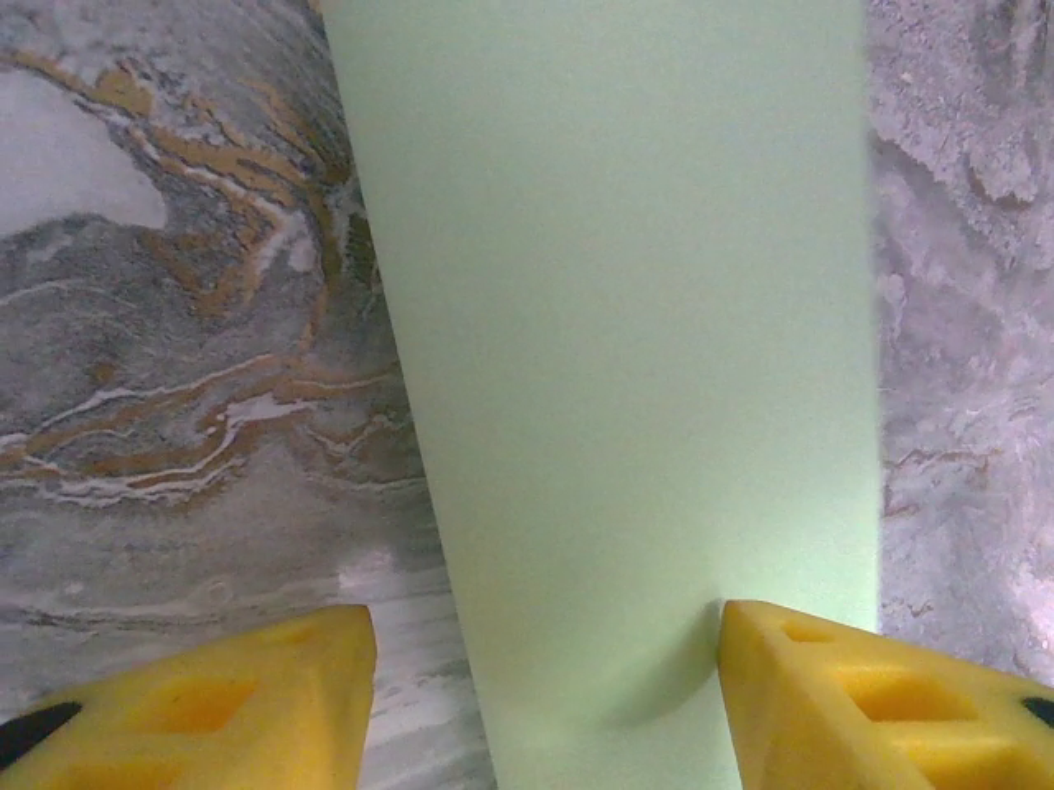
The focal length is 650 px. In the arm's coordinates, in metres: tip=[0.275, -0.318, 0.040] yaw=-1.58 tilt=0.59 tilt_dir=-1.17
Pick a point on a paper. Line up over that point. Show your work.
Paper: pixel (626, 329)
Spot straight below the gripper: (544, 638)
Offset right in the image ≈ 0.009 m
Offset up in the image ≈ 0.044 m
Image right, in the arm's axes = (cos(yaw), sin(yaw)) = (cos(-1.58), sin(-1.58)) = (-0.009, -1.000)
Image up, in the arm's axes = (-sin(yaw), cos(yaw)) = (1.000, -0.009)
Move = offset right × image right + offset up × image up = 0.009 × (-0.009, -1.000) + 0.044 × (1.000, -0.009) = (0.044, -0.009) m
Target = tip + move = (0.275, -0.318) + (0.044, -0.009) = (0.319, -0.327) m
Length of the move = √(0.044² + (-0.009)²) = 0.045 m
Already lined up (within 0.02 m)? 0.045 ≥ 0.02, so no
